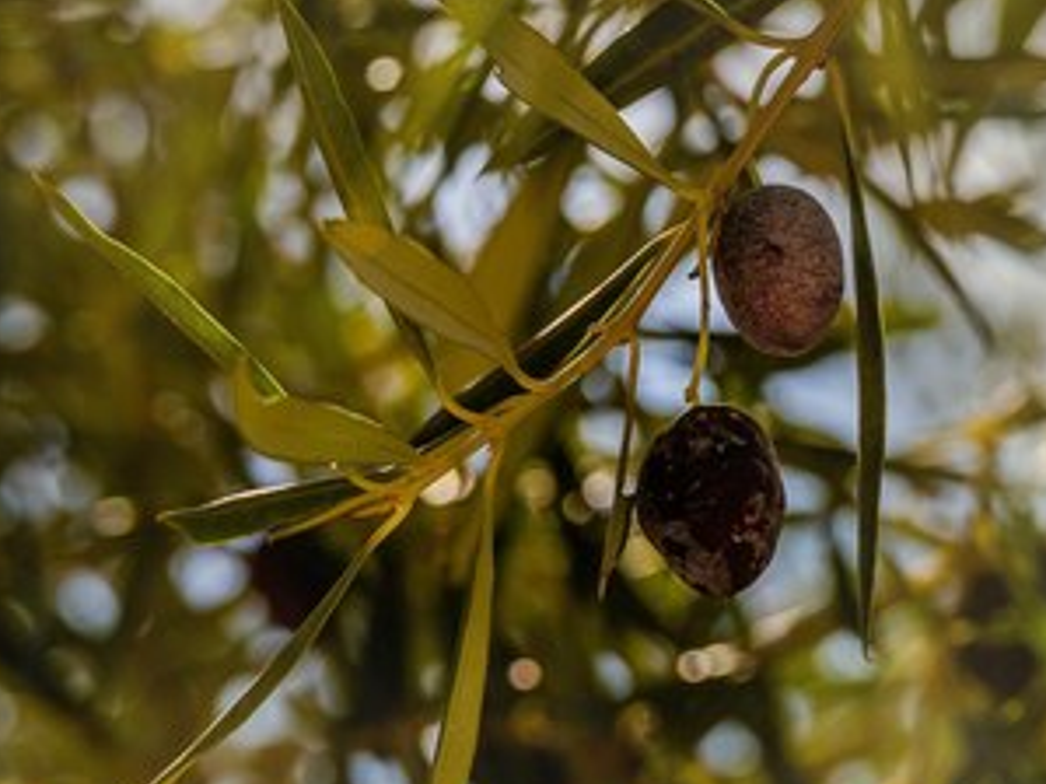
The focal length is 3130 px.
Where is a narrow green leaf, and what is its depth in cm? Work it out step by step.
Location: (869, 372)
Edge pixels: (841, 78), (869, 652)
Apparent size = sqrt((869 - 841)**2 + (652 - 78)**2) = 575 px
Physical size ~ 6.0 cm
Distance from the camera = focal length * physical size / apparent size = 3130 * 6.0 / 575 = 32.7 cm
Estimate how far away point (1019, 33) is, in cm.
42.3
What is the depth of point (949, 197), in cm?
42.5
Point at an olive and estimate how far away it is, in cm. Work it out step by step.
Location: (711, 498)
Edge pixels: (704, 407), (718, 596)
Apparent size = sqrt((718 - 704)**2 + (596 - 407)**2) = 190 px
Physical size ~ 1.9 cm
Distance from the camera = focal length * physical size / apparent size = 3130 * 1.9 / 190 = 31.3 cm
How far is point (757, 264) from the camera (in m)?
0.32
